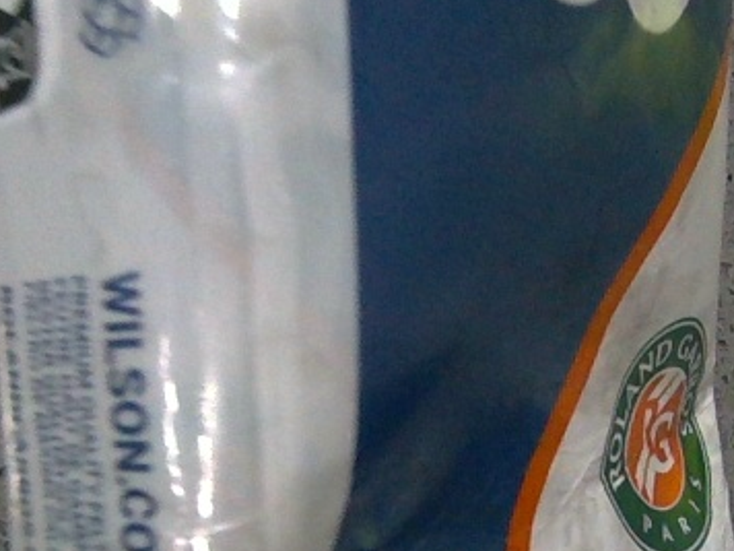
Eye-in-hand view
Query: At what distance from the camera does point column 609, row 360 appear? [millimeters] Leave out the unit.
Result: 83
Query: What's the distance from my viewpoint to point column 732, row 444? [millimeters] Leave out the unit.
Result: 148
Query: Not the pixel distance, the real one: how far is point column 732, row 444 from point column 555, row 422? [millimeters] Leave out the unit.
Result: 89
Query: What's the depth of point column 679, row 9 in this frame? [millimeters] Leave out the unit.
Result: 80
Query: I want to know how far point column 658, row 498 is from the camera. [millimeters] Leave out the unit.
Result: 90
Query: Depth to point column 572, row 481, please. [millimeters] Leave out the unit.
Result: 80
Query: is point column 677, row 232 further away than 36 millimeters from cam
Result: Yes
